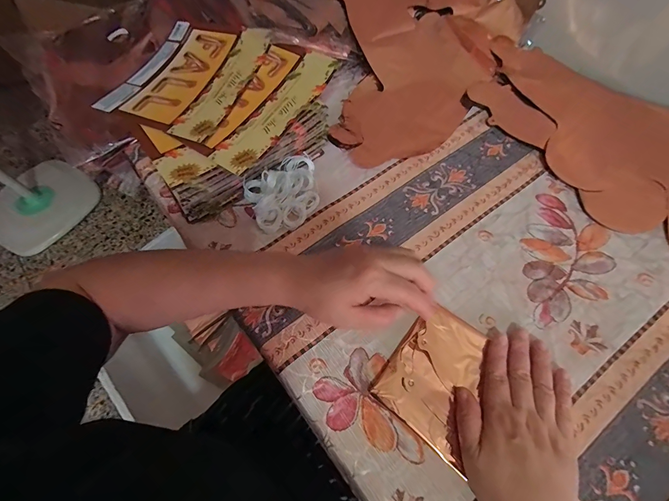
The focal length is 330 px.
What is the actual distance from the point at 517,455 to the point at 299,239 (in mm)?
288

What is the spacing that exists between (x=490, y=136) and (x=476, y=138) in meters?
0.020

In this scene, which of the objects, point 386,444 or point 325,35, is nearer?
point 386,444

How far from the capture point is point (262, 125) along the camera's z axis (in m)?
0.383

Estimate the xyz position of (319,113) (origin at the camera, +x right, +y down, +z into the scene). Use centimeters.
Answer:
(-1.8, -16.4, 39.6)

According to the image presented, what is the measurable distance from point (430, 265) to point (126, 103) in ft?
1.343

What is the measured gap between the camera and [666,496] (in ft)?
0.898

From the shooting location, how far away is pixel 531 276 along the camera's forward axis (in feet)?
1.190

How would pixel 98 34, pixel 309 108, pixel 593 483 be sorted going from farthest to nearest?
pixel 98 34 → pixel 309 108 → pixel 593 483

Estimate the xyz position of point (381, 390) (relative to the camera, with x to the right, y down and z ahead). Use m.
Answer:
(0.044, 0.132, 0.311)

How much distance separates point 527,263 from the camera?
369mm

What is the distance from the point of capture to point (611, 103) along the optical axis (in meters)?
0.447

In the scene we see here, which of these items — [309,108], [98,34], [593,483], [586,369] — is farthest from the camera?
[98,34]

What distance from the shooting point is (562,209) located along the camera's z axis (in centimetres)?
39.6

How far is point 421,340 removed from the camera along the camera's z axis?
32.5cm

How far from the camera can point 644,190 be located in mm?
388

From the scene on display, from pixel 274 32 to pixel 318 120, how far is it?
144 millimetres

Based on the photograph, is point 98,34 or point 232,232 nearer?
point 232,232

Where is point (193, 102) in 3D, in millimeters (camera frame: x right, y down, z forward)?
(-172, -180, 401)

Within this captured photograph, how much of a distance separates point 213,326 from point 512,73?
3.196ft

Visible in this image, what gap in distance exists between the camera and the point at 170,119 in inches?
15.33

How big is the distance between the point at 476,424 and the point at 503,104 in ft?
1.363

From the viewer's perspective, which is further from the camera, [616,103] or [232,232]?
[616,103]
